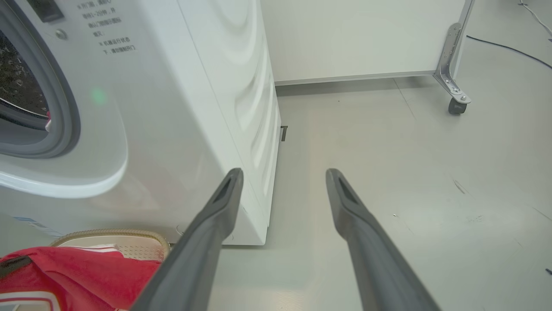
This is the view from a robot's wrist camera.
relative depth point (352, 53) wrt point (418, 187)	20 cm
relative depth point (431, 126) wrt point (466, 264)	27 cm
depth reading for point (406, 161)	59 cm
point (355, 167) z distance from camera	60 cm
point (48, 223) depth from viewpoint	47 cm
